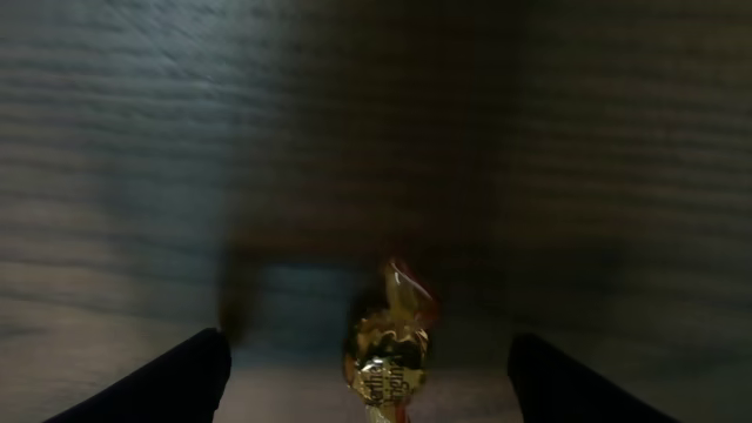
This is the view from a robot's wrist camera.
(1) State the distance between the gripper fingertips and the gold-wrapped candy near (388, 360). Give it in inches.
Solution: Measured from the fingertips, the gold-wrapped candy near (388, 360) is 0.5 inches away.
